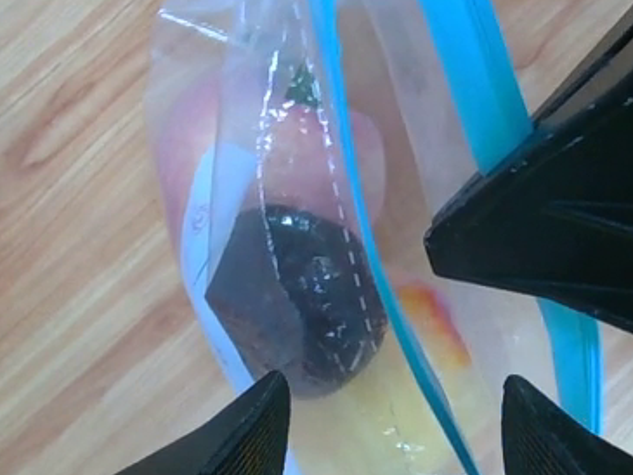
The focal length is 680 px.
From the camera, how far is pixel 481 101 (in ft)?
0.407

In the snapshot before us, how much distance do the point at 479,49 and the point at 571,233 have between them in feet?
0.120

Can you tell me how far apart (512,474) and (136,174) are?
0.739ft

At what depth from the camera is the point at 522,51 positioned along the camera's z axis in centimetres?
29.6

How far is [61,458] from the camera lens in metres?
0.297

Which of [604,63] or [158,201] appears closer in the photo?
[604,63]

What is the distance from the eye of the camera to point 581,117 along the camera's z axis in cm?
10.3

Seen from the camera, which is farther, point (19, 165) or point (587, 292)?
point (19, 165)

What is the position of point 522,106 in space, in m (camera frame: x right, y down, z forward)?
(0.038, -0.024, 0.123)

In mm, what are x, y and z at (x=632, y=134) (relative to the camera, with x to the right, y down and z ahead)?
(47, -16, 98)

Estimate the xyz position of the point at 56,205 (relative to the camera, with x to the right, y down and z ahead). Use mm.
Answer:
(-111, -13, 309)

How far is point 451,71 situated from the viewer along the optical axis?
0.408 ft

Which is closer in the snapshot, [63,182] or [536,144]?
[536,144]

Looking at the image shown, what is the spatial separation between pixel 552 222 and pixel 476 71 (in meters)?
0.030

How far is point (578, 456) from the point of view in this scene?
91 millimetres

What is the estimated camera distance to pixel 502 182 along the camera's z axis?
12.3 cm

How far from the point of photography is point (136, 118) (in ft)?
1.015

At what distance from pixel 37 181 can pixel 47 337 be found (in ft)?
0.221

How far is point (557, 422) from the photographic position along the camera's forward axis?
109 mm

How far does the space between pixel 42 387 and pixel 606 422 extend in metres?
0.244

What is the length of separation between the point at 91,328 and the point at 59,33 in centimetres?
12.9
